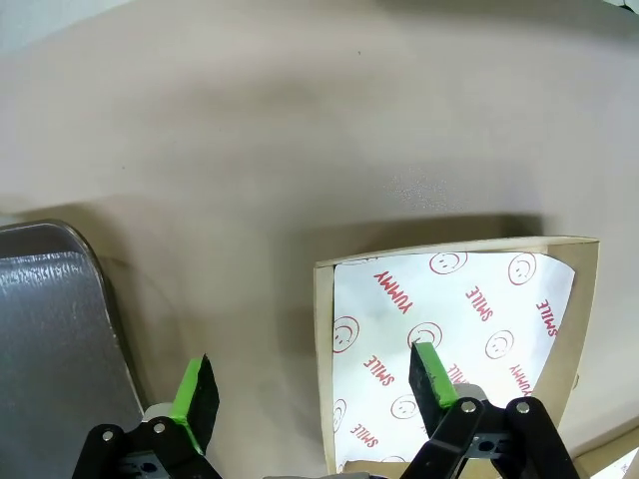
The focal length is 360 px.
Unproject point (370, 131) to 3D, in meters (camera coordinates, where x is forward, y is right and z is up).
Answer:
(0.150, 0.022, 0.049)

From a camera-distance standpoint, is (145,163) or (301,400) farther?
(301,400)

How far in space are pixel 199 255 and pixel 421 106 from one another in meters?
0.121

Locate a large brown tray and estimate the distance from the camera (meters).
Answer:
(50, 329), 0.167 meters

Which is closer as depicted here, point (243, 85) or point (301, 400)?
point (243, 85)

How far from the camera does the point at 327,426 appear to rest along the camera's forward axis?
170mm

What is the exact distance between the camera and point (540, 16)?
0.135 metres

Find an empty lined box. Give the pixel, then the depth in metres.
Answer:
(449, 329), 0.170 metres

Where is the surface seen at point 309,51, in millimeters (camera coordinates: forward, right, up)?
(142, -4, 84)

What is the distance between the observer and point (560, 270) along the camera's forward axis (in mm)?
156

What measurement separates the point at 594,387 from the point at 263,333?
22.6 centimetres

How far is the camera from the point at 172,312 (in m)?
0.167

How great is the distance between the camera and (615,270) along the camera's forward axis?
0.543ft

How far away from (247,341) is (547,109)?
0.623 ft

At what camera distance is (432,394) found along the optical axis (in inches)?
4.09

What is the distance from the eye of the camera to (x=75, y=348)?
0.553ft

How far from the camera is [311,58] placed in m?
0.143

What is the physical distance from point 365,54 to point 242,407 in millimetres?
186

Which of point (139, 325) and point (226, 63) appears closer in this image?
point (226, 63)
